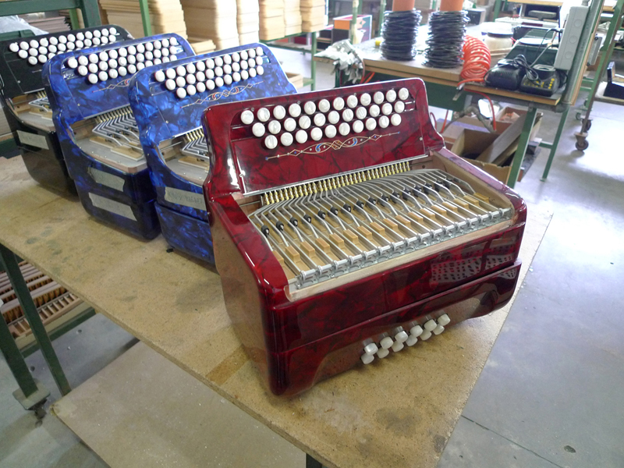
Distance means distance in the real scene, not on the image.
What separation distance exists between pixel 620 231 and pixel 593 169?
1034mm

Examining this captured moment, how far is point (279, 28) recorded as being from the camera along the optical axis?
357cm

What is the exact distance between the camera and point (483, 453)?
172 centimetres

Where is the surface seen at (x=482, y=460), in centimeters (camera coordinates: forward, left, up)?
(170, -66, -88)

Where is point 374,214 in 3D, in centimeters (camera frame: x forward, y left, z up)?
(102, -14, 4)

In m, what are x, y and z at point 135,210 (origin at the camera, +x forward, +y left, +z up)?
(1.33, 0.54, 0.07)

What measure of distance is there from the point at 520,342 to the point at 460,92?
136cm

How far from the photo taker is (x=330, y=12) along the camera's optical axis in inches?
266

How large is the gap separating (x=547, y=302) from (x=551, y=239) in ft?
2.13

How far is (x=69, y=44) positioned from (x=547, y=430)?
2390mm

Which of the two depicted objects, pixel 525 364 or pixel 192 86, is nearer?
pixel 192 86

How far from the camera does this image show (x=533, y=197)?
3.31 m

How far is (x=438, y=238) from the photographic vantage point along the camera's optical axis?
3.01 ft

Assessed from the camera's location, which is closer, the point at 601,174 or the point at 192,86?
the point at 192,86

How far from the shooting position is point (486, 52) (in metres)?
2.37

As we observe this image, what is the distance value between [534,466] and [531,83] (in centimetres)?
171

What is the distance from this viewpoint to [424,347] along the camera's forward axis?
1.05m

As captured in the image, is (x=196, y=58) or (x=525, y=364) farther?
(x=525, y=364)

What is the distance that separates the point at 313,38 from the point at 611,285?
3155 millimetres

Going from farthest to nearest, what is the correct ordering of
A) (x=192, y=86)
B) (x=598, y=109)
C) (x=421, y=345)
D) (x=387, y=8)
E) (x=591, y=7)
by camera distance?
1. (x=387, y=8)
2. (x=598, y=109)
3. (x=591, y=7)
4. (x=192, y=86)
5. (x=421, y=345)

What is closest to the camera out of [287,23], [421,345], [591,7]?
[421,345]

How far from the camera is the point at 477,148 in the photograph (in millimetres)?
2861

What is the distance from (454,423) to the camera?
2.90ft
